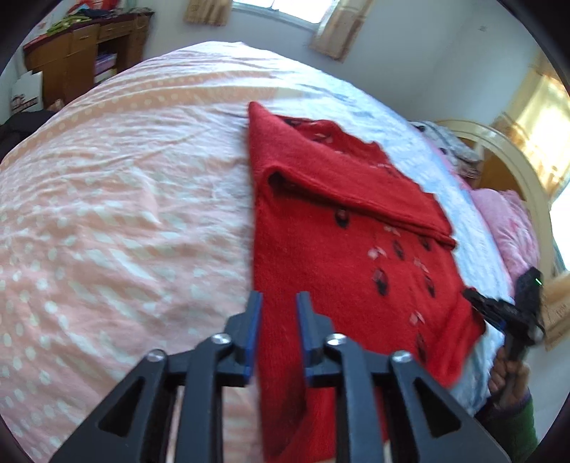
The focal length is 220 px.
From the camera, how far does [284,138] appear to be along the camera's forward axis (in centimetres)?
22.4

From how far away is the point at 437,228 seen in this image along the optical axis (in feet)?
0.943

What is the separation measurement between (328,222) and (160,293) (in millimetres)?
159

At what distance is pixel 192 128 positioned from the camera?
211 millimetres

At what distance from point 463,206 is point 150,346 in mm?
908

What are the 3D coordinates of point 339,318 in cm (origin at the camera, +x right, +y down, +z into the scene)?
(4.6, 5.7, 15.5)

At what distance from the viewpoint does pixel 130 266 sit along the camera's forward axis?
4.57 inches

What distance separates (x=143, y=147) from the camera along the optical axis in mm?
167

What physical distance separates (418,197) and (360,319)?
28.4cm

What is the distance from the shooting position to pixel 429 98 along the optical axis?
1454 mm

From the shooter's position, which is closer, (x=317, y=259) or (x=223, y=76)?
(x=317, y=259)

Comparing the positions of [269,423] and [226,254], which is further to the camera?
[226,254]

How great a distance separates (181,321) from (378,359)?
0.108m

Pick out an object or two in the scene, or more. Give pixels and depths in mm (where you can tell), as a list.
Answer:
- wooden desk (82, 46)
- wooden headboard (513, 171)
- pink dotted cover (106, 213): 122 mm
- red knitted sweater (341, 242): 199 mm

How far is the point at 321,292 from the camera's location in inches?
6.30

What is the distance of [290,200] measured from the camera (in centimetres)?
20.0

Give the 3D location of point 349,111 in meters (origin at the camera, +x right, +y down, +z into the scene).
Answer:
(0.205, -0.381, 0.525)

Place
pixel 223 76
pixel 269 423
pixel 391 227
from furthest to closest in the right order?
1. pixel 223 76
2. pixel 391 227
3. pixel 269 423
